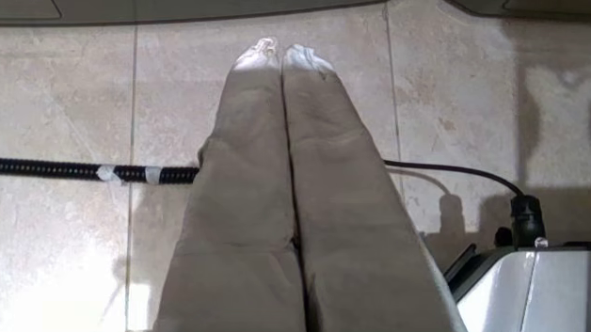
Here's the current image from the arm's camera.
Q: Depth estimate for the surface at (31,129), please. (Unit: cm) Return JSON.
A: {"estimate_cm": 74.9}
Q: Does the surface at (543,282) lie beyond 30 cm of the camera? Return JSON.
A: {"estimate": true}
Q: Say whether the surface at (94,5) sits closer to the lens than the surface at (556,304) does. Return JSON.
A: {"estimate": false}
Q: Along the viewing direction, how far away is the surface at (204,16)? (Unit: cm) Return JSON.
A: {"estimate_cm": 77.7}
